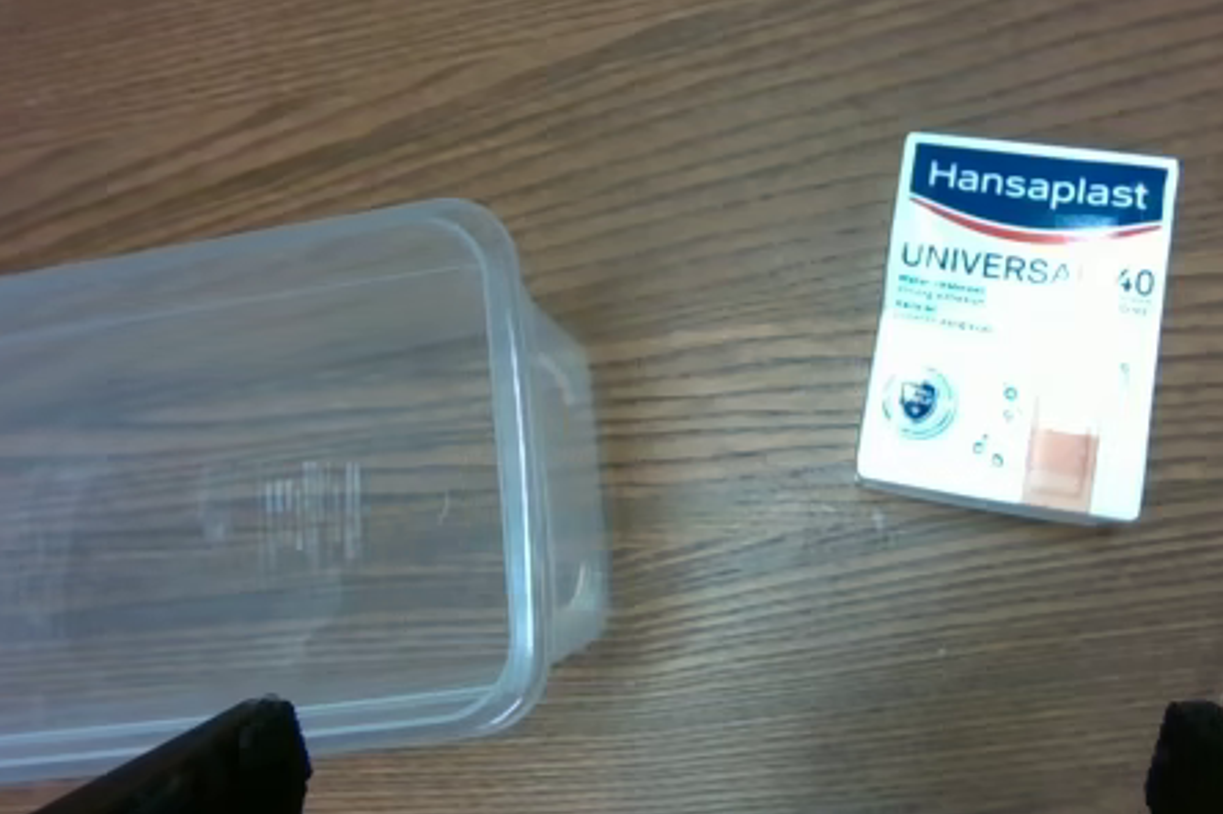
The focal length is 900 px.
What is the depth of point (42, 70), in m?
0.378
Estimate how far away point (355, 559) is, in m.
0.322
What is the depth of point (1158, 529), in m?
0.278
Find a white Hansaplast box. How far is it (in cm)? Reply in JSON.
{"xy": [1012, 372], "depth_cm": 25.7}
